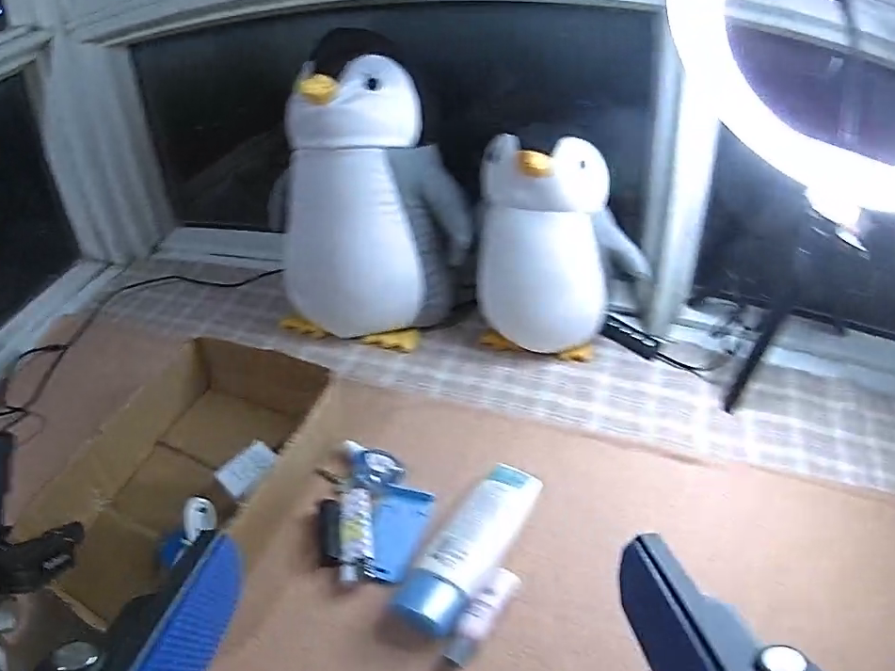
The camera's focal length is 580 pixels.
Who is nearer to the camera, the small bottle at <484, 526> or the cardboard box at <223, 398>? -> The small bottle
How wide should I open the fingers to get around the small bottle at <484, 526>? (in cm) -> 4.5 centimetres
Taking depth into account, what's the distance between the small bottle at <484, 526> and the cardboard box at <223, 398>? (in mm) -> 286 millimetres
